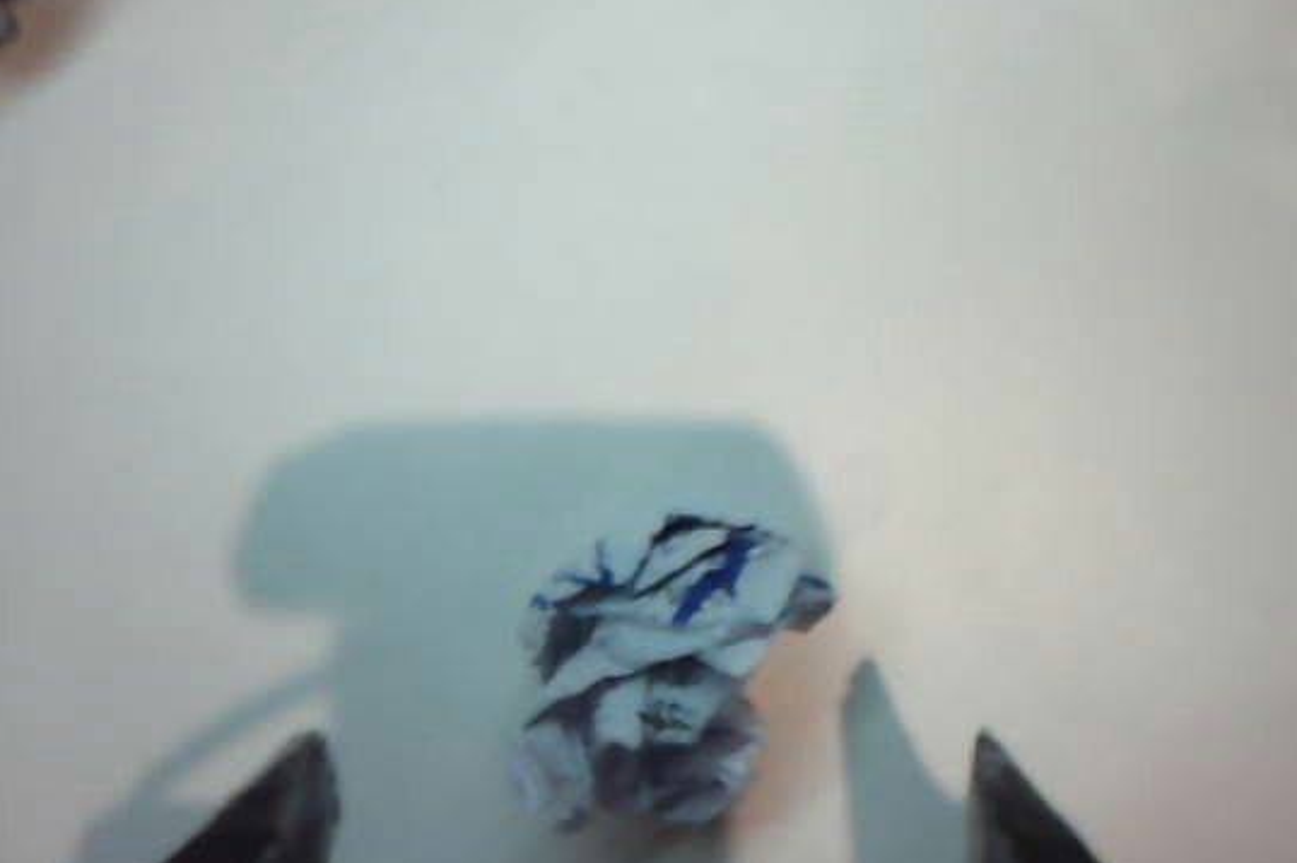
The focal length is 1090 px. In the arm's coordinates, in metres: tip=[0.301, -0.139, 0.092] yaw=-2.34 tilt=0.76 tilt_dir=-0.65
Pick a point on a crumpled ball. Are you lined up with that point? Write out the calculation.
Crumpled ball: pixel (661, 671)
Going straight down, the gripper lands at: (703, 736)
Offset right in the picture ≈ -0.006 m
Offset up in the picture ≈ 0.007 m
Picture right, in the arm's axes = (cos(yaw), sin(yaw)) = (cos(-2.34), sin(-2.34)) = (-0.696, -0.718)
Picture up, in the arm's axes = (-sin(yaw), cos(yaw)) = (0.718, -0.696)
Move = offset right * picture right + offset up * picture up = -0.006 * (-0.696, -0.718) + 0.007 * (0.718, -0.696) = (0.009, -0.001) m
New position = tip + move = (0.301, -0.139) + (0.009, -0.001) = (0.310, -0.140) m
Distance to move = sqrt(0.009^2 + (-0.001)^2) = 0.009 m
Lined up (within 0.02 m)? 0.009 < 0.02, so yes
